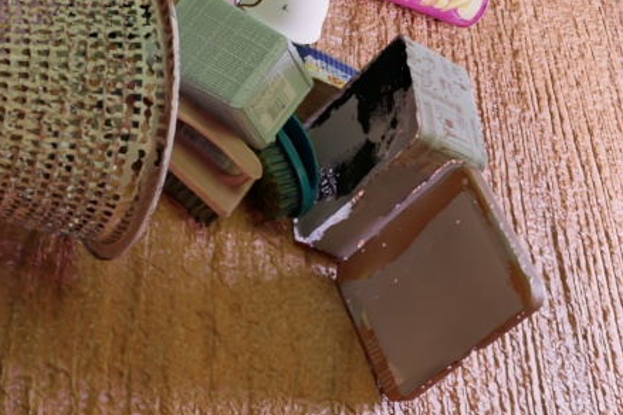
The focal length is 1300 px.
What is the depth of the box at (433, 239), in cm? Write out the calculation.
Edge pixels: (343, 88), (489, 344)
Physical size ≈ 24.9 cm
Size in pixels = √((489 - 343)² + (344 - 88)²) = 295 px
Distance from the camera = focal length × physical size / size in pixels = 1300 × 24.9 / 295 = 109.7 cm
